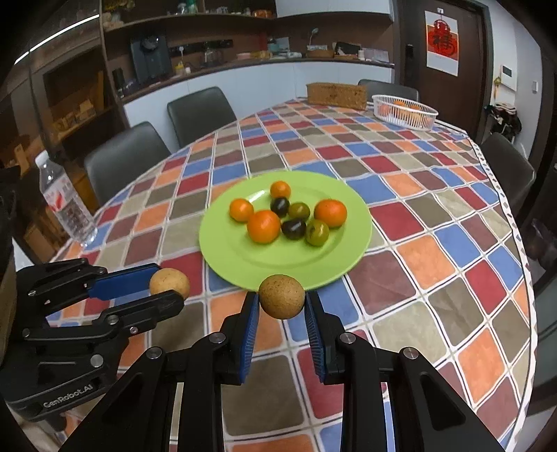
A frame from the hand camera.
For it to be horizontally centred in the picture, the white basket at (418, 118) would have to travel to the left.
To place the green plate at (240, 261) at the white basket at (418, 118), the robot would have to move it horizontally to the right in the image.
Carrying the tan round fruit at (281, 294) to the white basket at (418, 118) means a horizontal move to the right in the frame.
Since the large orange at (264, 225) won't move, the white basket at (418, 118) must go to the left in the image to meet it.
Distance to the camera of the white basket at (418, 118), compared with the green plate at (240, 261): farther.
